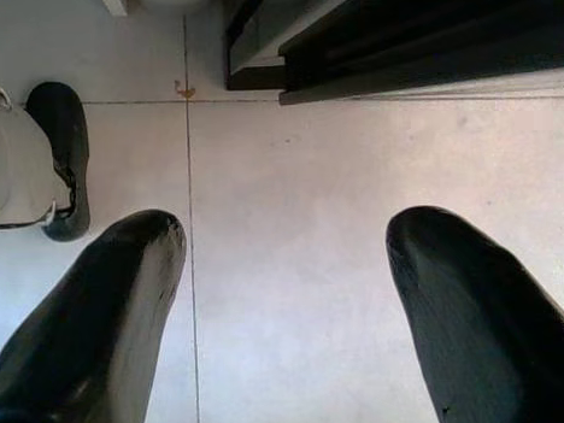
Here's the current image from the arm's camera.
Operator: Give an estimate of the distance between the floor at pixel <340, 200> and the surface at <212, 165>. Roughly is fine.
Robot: ~19 cm
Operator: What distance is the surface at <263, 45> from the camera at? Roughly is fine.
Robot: ~38 cm
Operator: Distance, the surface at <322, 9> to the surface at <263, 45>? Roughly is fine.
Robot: ~13 cm
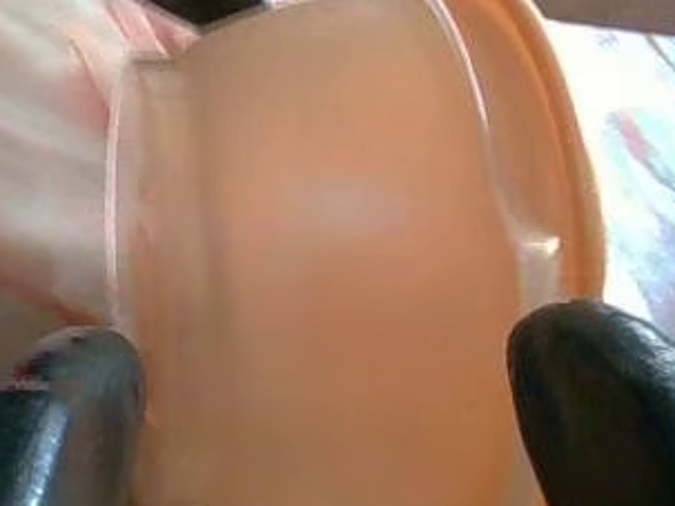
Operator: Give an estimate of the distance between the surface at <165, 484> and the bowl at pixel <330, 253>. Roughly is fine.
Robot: ~5 cm
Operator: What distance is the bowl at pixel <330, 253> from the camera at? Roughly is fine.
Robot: ~14 cm
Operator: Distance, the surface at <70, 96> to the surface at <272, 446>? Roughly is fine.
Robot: ~13 cm
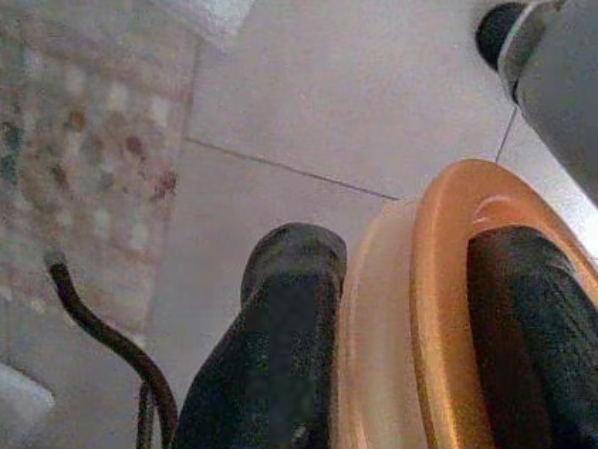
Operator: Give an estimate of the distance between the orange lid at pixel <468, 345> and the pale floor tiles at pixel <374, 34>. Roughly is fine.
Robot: ~52 cm
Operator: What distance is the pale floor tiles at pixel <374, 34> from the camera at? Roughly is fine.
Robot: ~55 cm
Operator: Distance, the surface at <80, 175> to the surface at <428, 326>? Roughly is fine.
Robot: ~66 cm
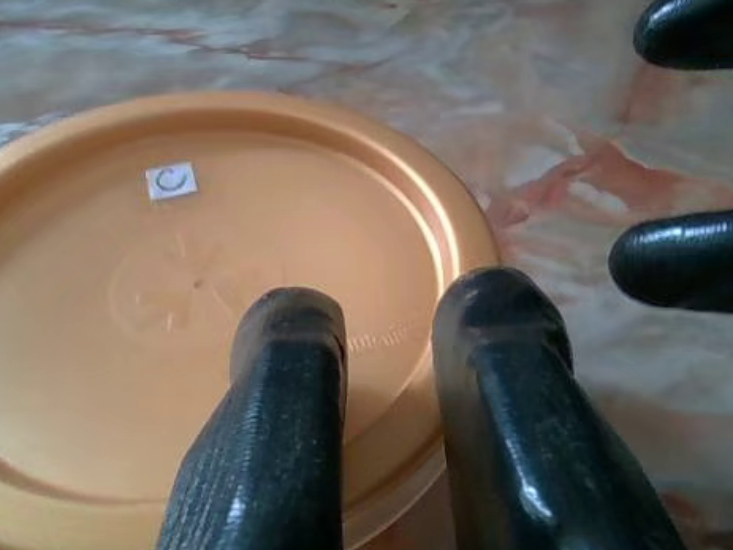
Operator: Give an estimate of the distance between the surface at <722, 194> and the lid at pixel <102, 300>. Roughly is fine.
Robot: ~21 cm
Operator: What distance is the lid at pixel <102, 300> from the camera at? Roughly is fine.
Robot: ~13 cm
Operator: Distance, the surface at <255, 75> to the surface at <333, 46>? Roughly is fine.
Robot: ~5 cm
